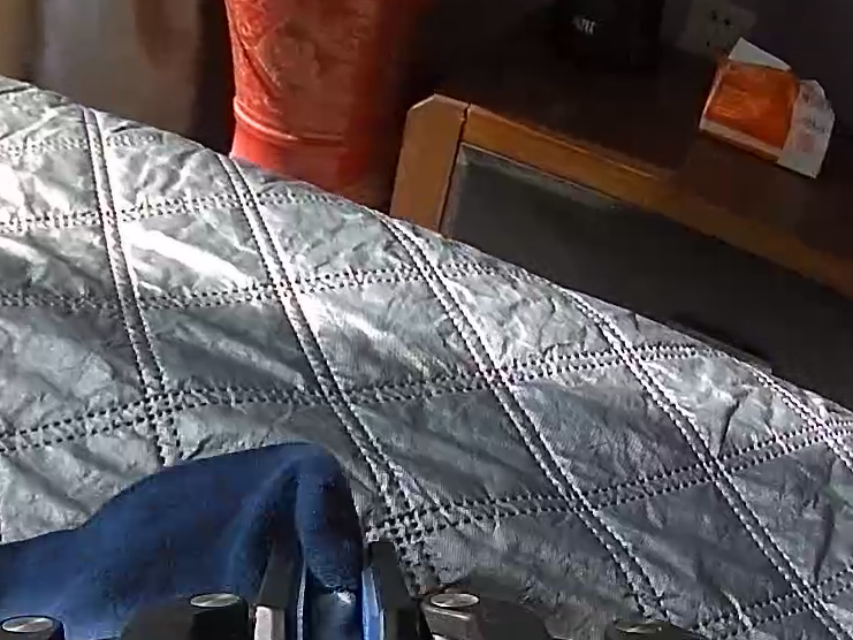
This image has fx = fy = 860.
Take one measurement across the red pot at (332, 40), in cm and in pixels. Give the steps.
Real size ≈ 20.2 cm
Edges: (224, 13), (425, 73)
Size in pixels = √((425 - 224)² + (73 - 13)²) = 210 px
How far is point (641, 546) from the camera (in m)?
0.212
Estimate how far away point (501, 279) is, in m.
0.289
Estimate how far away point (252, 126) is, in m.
0.839
